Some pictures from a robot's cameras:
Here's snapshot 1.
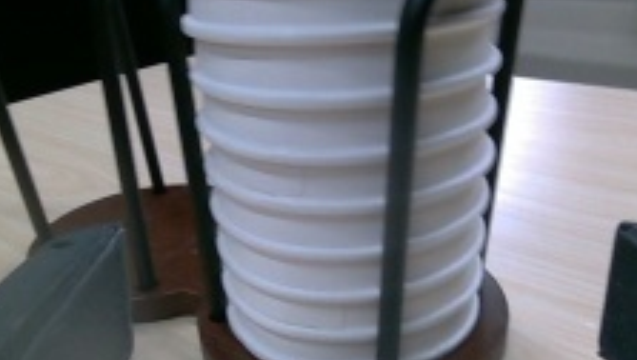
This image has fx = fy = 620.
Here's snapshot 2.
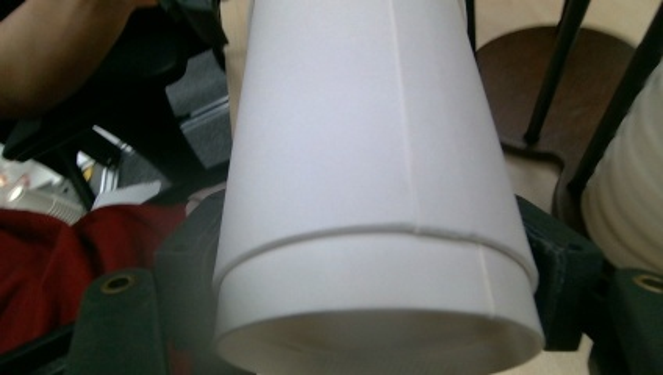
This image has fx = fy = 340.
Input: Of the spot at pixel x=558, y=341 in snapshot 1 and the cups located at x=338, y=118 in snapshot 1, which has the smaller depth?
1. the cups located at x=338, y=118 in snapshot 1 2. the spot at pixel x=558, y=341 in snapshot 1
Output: 1.
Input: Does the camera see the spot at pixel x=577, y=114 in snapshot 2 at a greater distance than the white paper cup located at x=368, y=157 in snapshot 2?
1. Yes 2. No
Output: 1.
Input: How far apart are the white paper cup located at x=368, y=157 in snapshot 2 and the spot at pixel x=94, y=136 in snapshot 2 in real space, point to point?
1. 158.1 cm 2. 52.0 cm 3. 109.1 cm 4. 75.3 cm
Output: 1.
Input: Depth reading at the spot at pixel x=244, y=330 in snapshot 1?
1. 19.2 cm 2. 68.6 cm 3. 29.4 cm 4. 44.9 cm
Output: 1.
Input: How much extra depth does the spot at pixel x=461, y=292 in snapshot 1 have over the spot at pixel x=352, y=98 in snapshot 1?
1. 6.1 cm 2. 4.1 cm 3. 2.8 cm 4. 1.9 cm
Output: 2.
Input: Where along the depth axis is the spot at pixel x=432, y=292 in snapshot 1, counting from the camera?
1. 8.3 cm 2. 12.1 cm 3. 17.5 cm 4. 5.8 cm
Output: 3.
